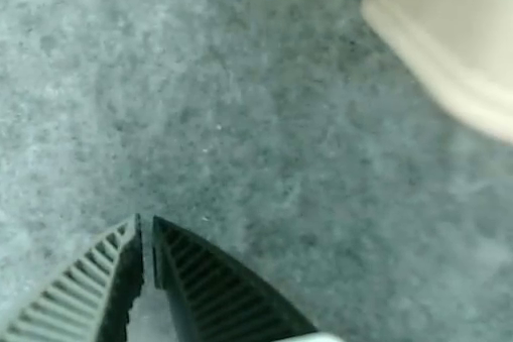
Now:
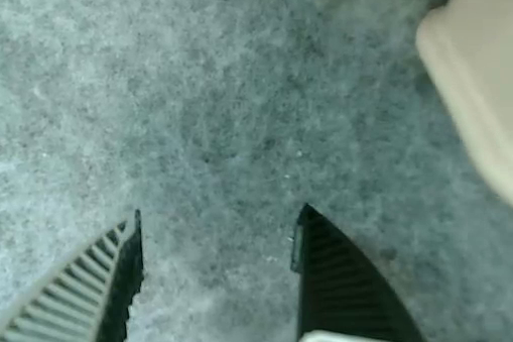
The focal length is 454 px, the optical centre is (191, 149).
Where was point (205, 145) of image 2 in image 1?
[119, 112]
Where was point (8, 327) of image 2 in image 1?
on the gripper
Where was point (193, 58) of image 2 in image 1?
[111, 19]
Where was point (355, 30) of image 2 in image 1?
[278, 3]
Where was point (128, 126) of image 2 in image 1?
[39, 88]
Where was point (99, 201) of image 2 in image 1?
[1, 166]
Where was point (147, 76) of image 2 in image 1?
[63, 36]
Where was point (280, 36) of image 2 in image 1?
[202, 3]
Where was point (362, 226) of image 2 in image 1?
[281, 207]
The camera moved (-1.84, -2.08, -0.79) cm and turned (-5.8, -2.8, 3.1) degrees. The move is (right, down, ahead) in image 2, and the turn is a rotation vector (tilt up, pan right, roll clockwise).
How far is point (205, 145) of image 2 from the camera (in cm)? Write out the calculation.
Same point in image 1: (119, 112)
Lens distortion: small
Corrected for the turn = (119, 112) rotated by (5.8, 2.8, -3.1) degrees = (138, 69)
Shift in y = 69 - 145 = -76 px
Pixels from centre = 69 - 149 = -80 px
Depth = (focal length × move down - pixels from centre × move ahead) / shift = (454 × (-2.08) - (-80) × (-0.79)) / (-76) = (-944.32 - 63.2) / (-76) = -1007.52 / (-76) = 13.3 cm
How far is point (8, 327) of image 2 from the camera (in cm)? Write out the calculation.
Same point in image 1: it moves with the camera, so can't triangulate
Depth ≈ 8.6 cm
